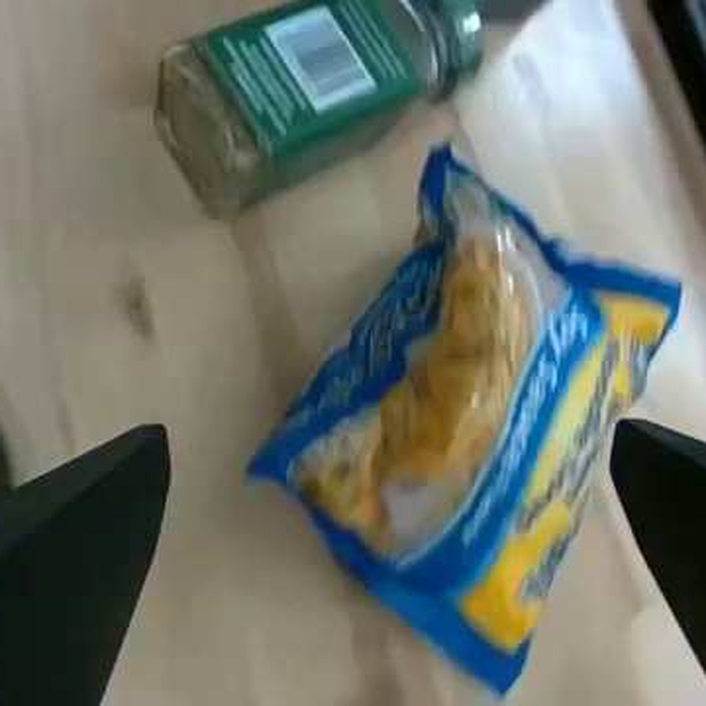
Operator: If the photo is cropped starting at the upper edge, would the green jar be removed before the packet at (434, 444)? Return JSON.
Robot: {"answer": "yes"}
Operator: Should a gripper that must stay clear of the green jar avoid moving left from the packet at (434, 444), as seen by the camera? Return JSON.
Robot: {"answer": "yes"}
Operator: In standard image coordinates, where y grows downward, which of the green jar or the packet at (434, 444) has the larger y value? Return JSON.
Robot: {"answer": "the packet"}
Operator: Suppose the packet at (434, 444) got nudged directly away from the green jar. Would it move to the right or left in the image? Return JSON.
Robot: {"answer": "right"}
